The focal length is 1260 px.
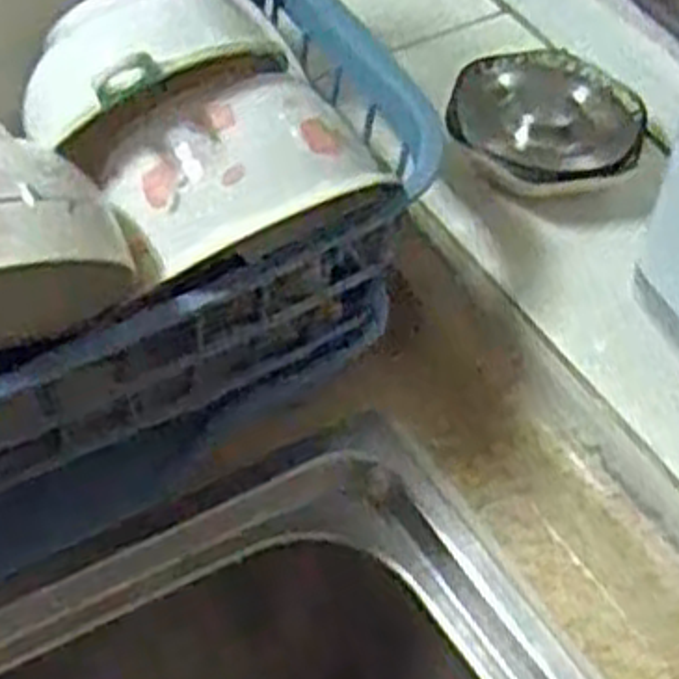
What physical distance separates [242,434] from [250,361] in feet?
0.159

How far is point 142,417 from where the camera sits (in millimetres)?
542

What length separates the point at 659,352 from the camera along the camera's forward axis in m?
0.563

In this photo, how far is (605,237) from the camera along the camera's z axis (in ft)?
1.958

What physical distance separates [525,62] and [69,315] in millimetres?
296

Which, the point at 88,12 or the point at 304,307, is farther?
the point at 304,307

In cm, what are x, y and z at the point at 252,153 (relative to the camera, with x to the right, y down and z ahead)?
(-3.2, -6.7, 46.2)

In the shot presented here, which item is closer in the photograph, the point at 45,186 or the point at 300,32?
the point at 45,186

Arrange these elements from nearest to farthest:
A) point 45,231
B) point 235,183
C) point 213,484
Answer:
point 45,231
point 235,183
point 213,484

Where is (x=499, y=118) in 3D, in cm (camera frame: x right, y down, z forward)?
(7.8, -10.7, 62.4)

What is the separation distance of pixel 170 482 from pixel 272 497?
50mm

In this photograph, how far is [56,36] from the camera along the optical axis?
18.96 inches

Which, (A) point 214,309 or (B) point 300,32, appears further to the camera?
(B) point 300,32

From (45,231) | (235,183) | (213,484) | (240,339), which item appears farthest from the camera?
(213,484)

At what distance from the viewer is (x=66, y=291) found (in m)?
0.451

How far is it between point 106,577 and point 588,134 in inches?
11.97

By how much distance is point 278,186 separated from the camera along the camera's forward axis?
0.455 meters

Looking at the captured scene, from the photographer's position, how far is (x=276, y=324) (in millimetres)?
533

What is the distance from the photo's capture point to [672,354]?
56.0 cm

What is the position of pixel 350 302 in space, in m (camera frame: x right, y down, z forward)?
(0.005, -0.016, 0.564)

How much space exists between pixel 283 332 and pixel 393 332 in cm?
10.6

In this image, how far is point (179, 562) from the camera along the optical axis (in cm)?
56.9

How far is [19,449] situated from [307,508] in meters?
0.147
